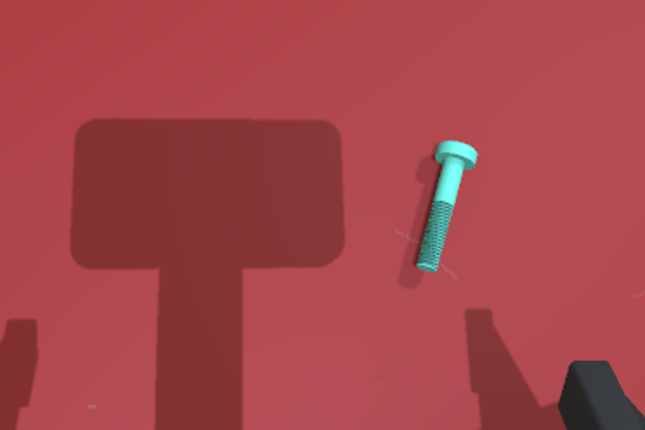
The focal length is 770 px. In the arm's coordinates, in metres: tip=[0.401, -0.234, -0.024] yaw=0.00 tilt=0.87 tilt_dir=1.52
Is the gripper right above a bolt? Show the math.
Bolt: pixel (444, 200)
Spot straight below the gripper: (254, 394)
Error right in the picture: about 0.043 m
Error up in the picture: about 0.042 m
Picture right, in the arm's axes = (cos(yaw), sin(yaw)) = (cos(0.00), sin(0.00)) = (1.000, 0.000)
Picture up, in the arm's axes = (-sin(yaw), cos(yaw)) = (0.000, 1.000)
Move = error right * picture right + error up * picture up = 0.043 * (1.000, 0.000) + 0.042 * (0.000, 1.000) = (0.043, 0.042) m
New position = tip + move = (0.401, -0.234) + (0.043, 0.042) = (0.444, -0.192) m
Length of the move = sqrt(0.043^2 + 0.042^2) = 0.060 m
Lined up (within 0.02 m)? 0.060 >= 0.02, so no
